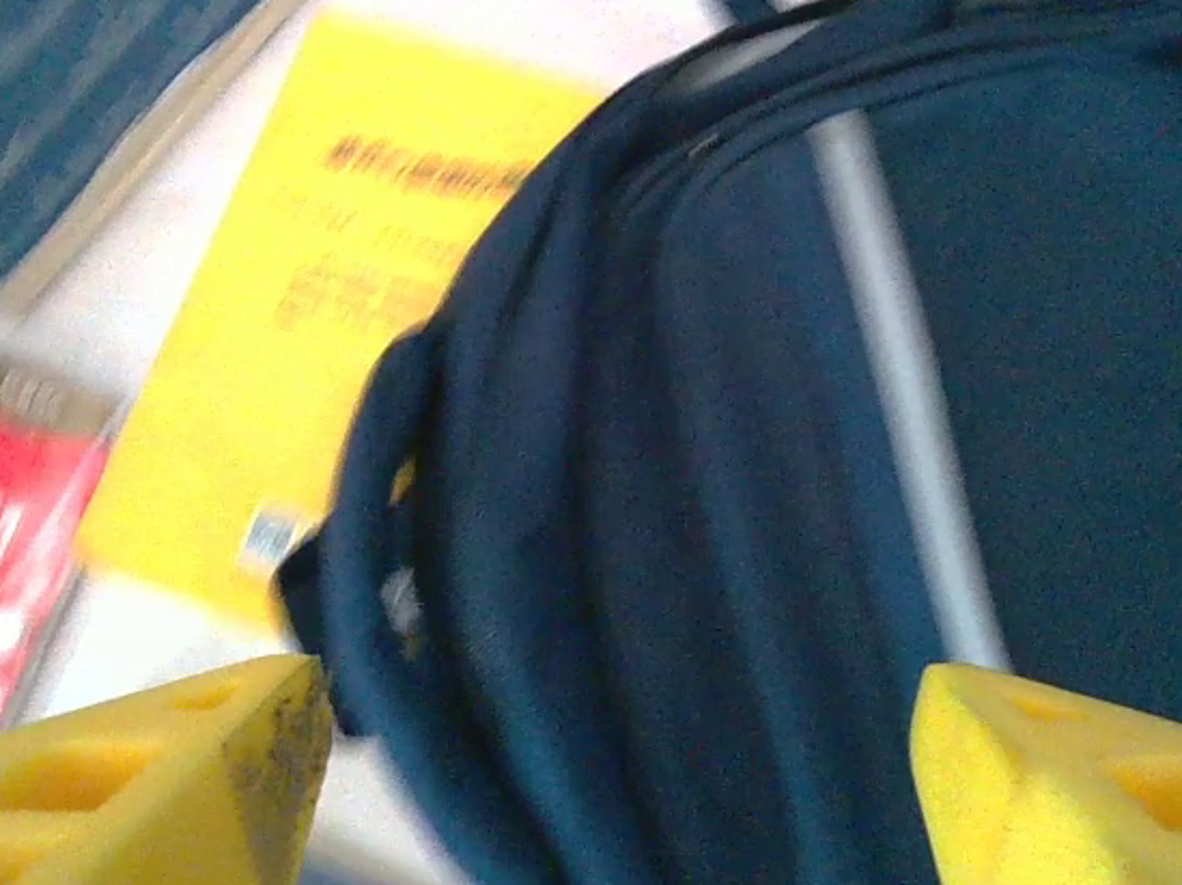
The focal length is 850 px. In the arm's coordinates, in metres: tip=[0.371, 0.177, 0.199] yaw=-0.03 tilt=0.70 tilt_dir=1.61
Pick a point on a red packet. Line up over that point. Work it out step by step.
Red packet: at (18, 440)
Spot straight below the gripper: (643, 651)
Error right in the image ≈ -0.219 m
Error up in the image ≈ 0.062 m
Image right, in the arm's axes = (cos(yaw), sin(yaw)) = (cos(-0.03), sin(-0.03)) = (1.000, -0.030)
Image up, in the arm's axes = (-sin(yaw), cos(yaw)) = (0.030, 1.000)
Move = error right × image right + error up × image up = -0.219 × (1.000, -0.030) + 0.062 × (0.030, 1.000) = (-0.217, 0.069) m
New position = tip + move = (0.371, 0.177) + (-0.217, 0.069) = (0.154, 0.246) m
Length of the move = √((-0.217)² + 0.069²) = 0.228 m
Lined up to begin with (within 0.02 m)? 0.228 ≥ 0.02, so no
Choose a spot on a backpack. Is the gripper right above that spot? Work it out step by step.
Backpack: at (868, 360)
Spot straight below the gripper: (643, 651)
Error right in the image ≈ 0.051 m
Error up in the image ≈ 0.065 m
Image right, in the arm's axes = (cos(yaw), sin(yaw)) = (cos(-0.03), sin(-0.03)) = (1.000, -0.030)
Image up, in the arm's axes = (-sin(yaw), cos(yaw)) = (0.030, 1.000)
Move = error right × image right + error up × image up = 0.051 × (1.000, -0.030) + 0.065 × (0.030, 1.000) = (0.053, 0.063) m
New position = tip + move = (0.371, 0.177) + (0.053, 0.063) = (0.424, 0.240) m
Length of the move = √(0.053² + 0.063²) = 0.082 m
Lined up (within 0.02 m)? 0.082 ≥ 0.02, so no
